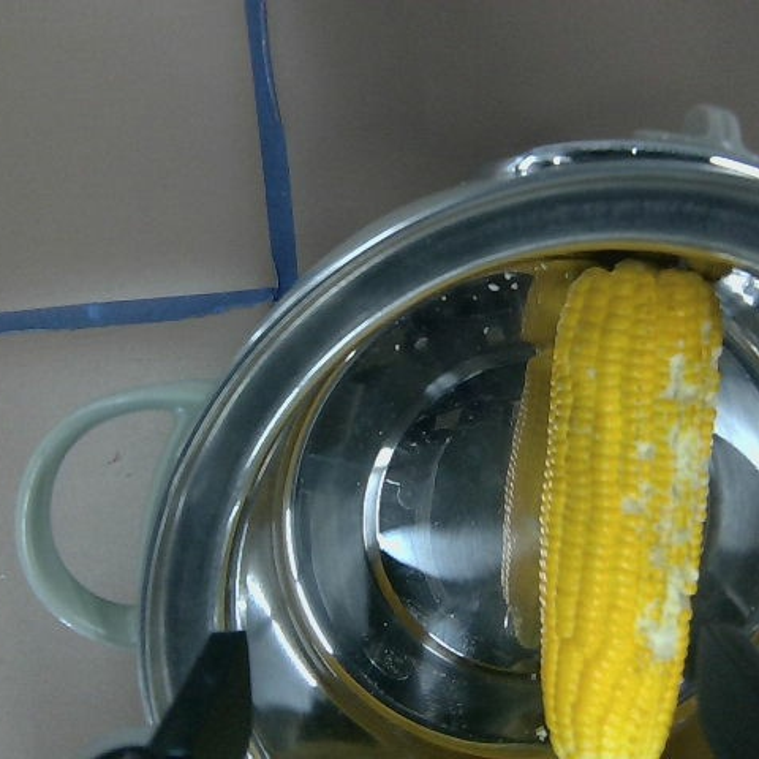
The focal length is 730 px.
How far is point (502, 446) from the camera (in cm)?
27.9
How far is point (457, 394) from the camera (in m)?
0.274
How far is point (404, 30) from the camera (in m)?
0.273
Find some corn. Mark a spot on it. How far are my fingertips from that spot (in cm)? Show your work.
Where the fingertips would meet: pixel (467, 644), depth ≈ 16.0 cm
Corn: pixel (639, 331), depth ≈ 20.3 cm
Ahead = object depth - fingertip depth = 20.3 - 16.0 = 4.3 cm
Right of the fingertips ≈ 5.1 cm
Down from the fingertips ≈ -7.1 cm
Distance = √(ahead² + right² + down²) = √(4.3² + 5.1² + (-7.1)²) = 9.7 cm
